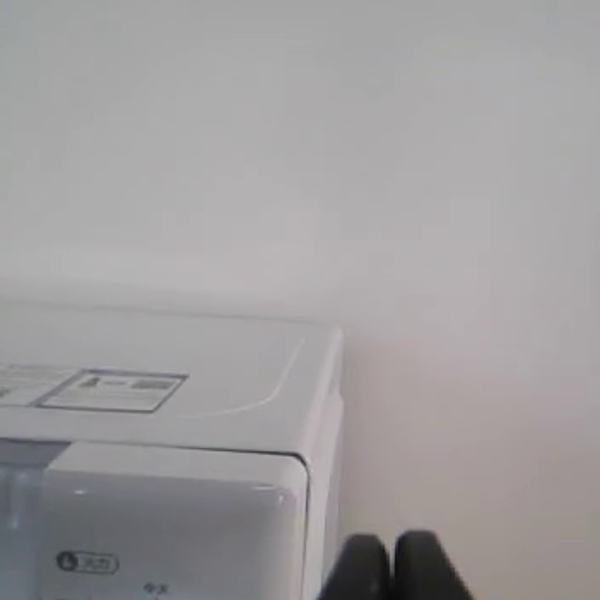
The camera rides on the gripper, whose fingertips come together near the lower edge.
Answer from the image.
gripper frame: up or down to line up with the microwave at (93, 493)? Down
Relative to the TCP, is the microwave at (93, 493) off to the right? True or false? False
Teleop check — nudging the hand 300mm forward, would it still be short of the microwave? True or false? False
